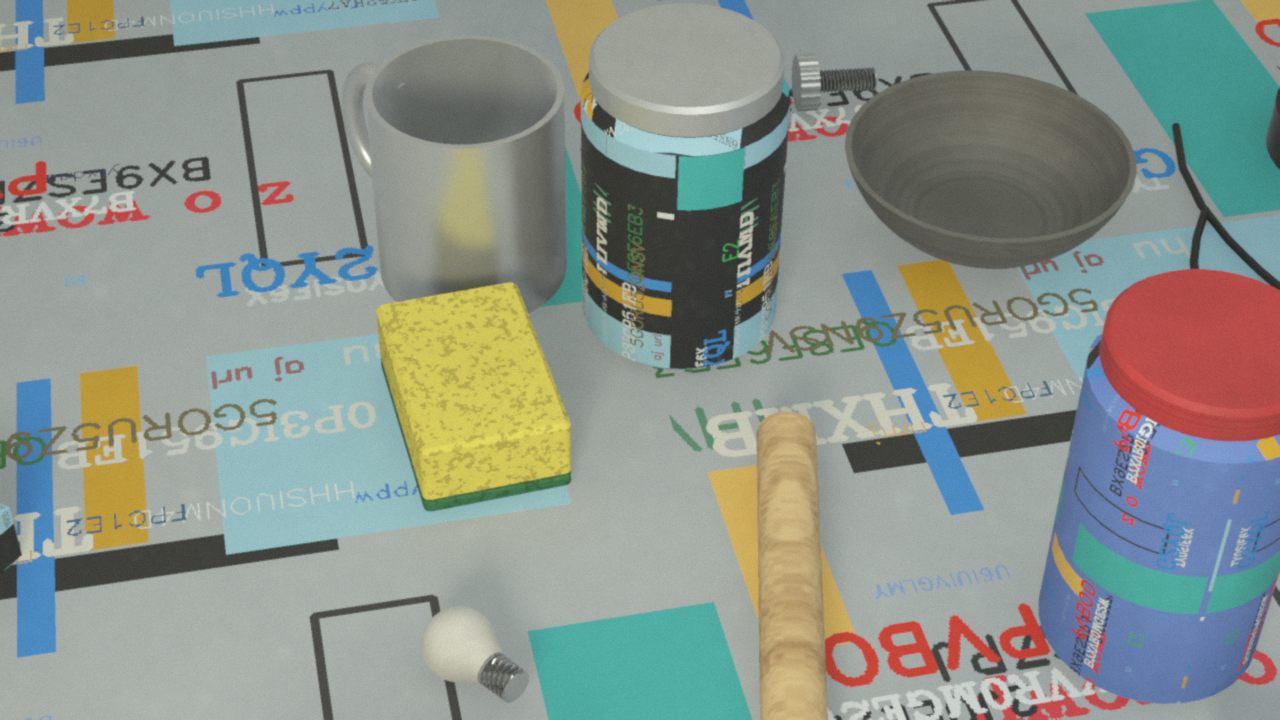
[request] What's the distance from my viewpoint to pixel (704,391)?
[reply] About 93.9 cm
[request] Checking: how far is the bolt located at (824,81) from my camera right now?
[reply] About 108.9 cm
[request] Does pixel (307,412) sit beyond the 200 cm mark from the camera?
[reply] No
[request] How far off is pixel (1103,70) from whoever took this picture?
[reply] About 112.9 cm
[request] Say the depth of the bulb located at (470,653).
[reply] About 79.6 cm
